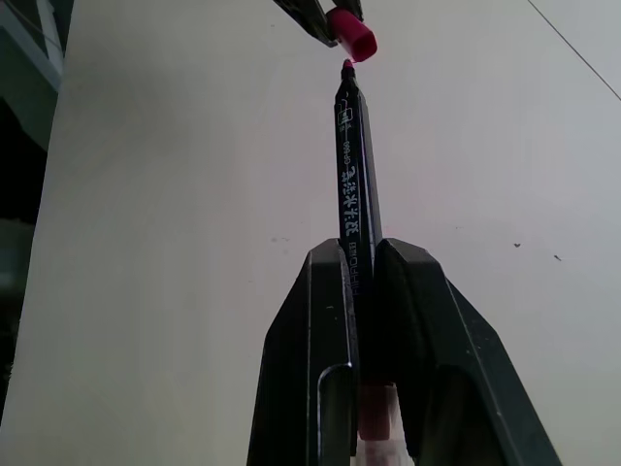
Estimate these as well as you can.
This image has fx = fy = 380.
How far is pixel (359, 256) from where the picture was taken, in mm? Approx. 88 mm.
What's the z-distance of pixel (32, 267) from the camera, in mm? Approx. 209 mm.
Please estimate how far pixel (343, 245) lies from pixel (76, 81). [mm] Approx. 302 mm.
